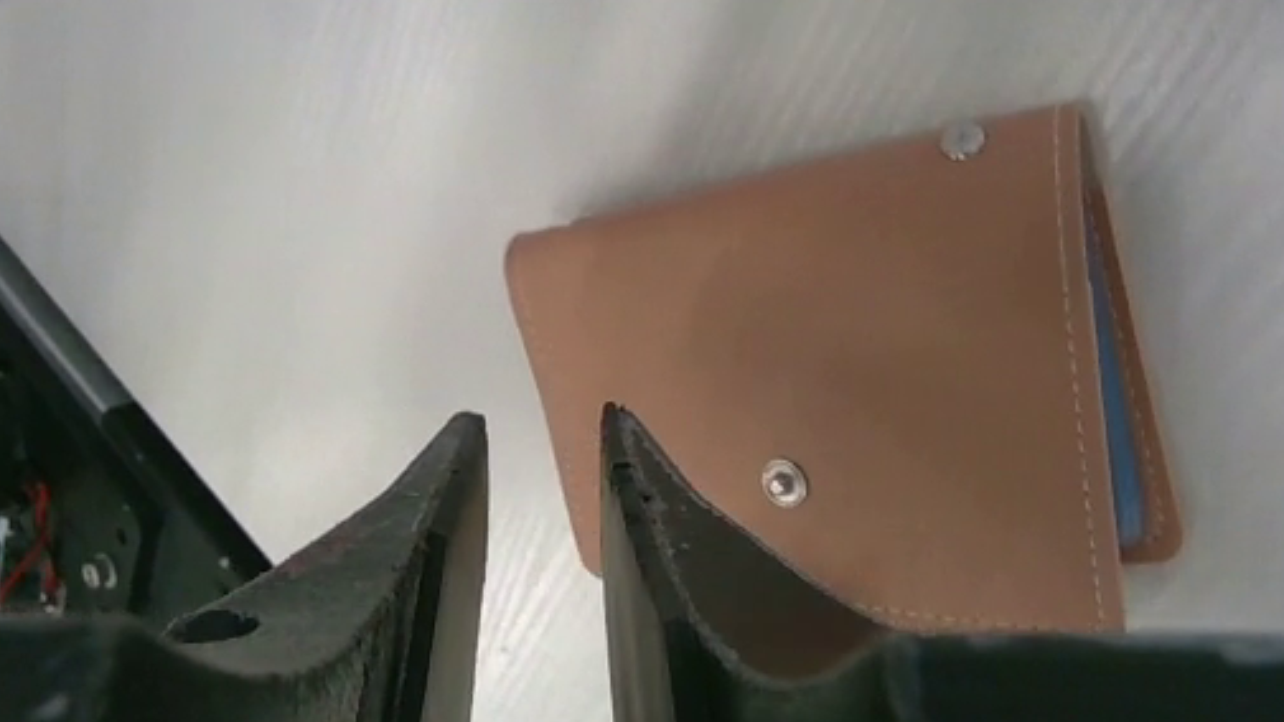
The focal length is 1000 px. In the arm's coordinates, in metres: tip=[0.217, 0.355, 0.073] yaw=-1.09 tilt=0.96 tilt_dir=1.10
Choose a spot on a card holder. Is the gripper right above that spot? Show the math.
Card holder: pixel (850, 352)
Spot straight below the gripper: (703, 379)
Error right in the image ≈ 0.028 m
Error up in the image ≈ 0.008 m
Image right, in the arm's axes = (cos(yaw), sin(yaw)) = (cos(-1.09), sin(-1.09)) = (0.462, -0.887)
Image up, in the arm's axes = (-sin(yaw), cos(yaw)) = (0.887, 0.462)
Move = error right * image right + error up * image up = 0.028 * (0.462, -0.887) + 0.008 * (0.887, 0.462) = (0.020, -0.021) m
Target = tip + move = (0.217, 0.355) + (0.020, -0.021) = (0.237, 0.334) m
Distance to move = sqrt(0.020^2 + (-0.021)^2) = 0.029 m
Lined up (within 0.02 m)? 0.029 >= 0.02, so no
